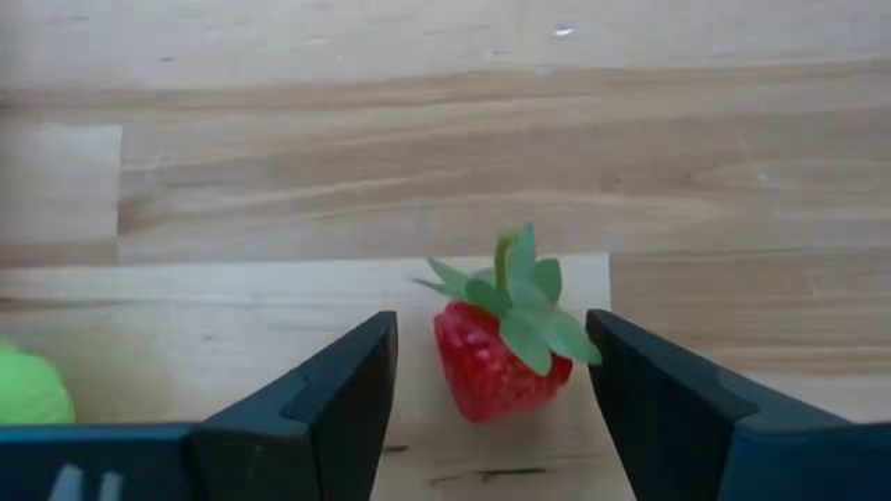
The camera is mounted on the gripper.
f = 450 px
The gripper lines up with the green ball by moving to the left.
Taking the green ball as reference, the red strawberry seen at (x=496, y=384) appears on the right side in the photo.
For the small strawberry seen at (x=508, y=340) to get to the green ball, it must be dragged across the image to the left.
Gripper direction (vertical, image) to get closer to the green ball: down.
